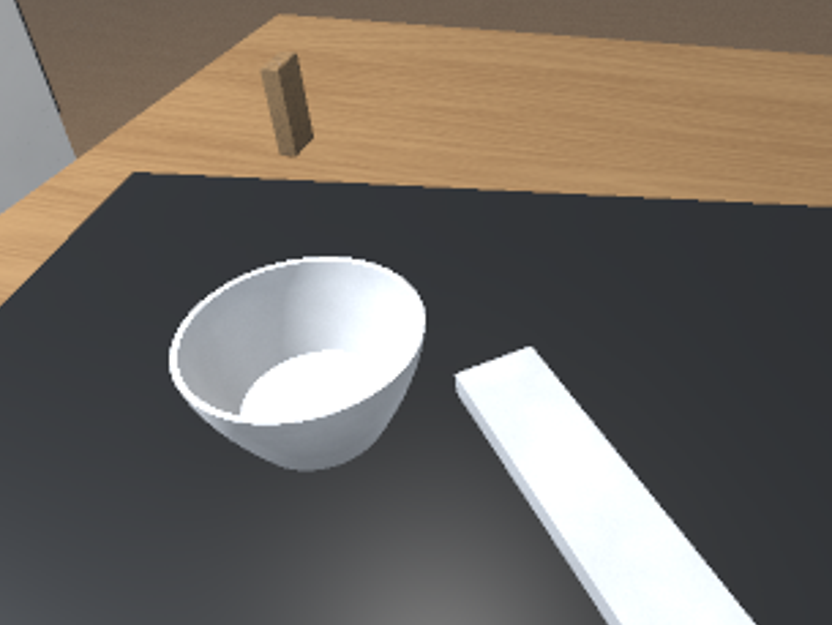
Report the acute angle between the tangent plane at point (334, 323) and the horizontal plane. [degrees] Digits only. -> 65
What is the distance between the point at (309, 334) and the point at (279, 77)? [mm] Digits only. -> 180
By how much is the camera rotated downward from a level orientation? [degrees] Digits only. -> 39
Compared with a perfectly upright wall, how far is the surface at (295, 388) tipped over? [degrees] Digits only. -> 90
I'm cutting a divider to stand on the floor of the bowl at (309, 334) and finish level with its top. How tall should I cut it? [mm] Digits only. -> 34
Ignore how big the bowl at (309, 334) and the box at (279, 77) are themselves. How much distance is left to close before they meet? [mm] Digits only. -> 165
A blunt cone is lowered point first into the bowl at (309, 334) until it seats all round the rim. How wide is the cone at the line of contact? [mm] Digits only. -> 82
